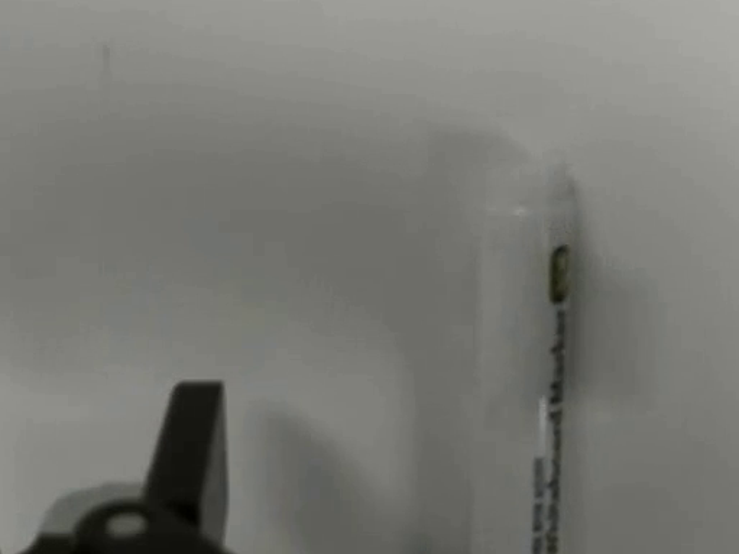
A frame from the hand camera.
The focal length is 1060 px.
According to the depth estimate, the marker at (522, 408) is 17.5 centimetres from the camera.
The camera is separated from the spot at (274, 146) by 17.5 centimetres.
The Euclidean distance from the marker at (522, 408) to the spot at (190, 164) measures 6.8 centimetres.
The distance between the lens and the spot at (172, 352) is 18.3 centimetres.
